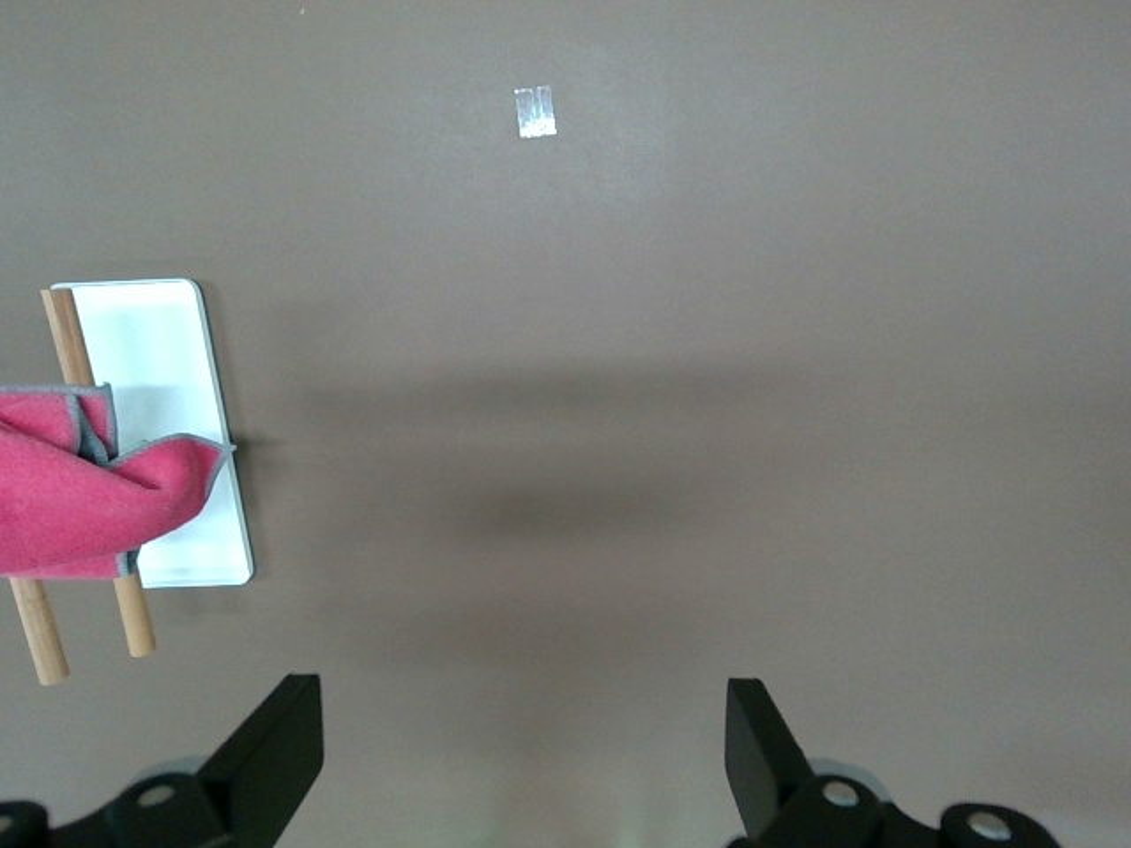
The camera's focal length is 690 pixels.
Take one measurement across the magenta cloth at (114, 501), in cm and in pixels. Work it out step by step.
Physical span ~ 9.7 cm
Endpoints: (114, 419), (114, 576)
Span in pixels = 576 - 419 = 157 px
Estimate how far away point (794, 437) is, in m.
0.521
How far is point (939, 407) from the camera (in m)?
0.515
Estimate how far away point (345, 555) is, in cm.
55.0
